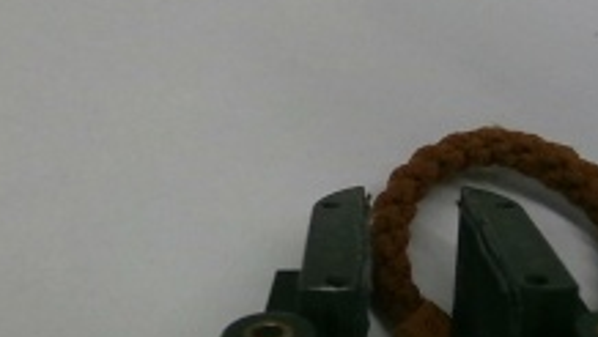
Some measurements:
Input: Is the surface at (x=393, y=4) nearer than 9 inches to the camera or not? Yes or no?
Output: Yes.
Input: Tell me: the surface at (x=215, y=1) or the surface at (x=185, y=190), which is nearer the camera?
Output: surface at (x=185, y=190)
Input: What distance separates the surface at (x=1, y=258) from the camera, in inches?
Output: 4.5
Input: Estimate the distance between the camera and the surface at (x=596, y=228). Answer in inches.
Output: 4.5
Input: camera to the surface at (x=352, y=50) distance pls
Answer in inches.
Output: 5.4
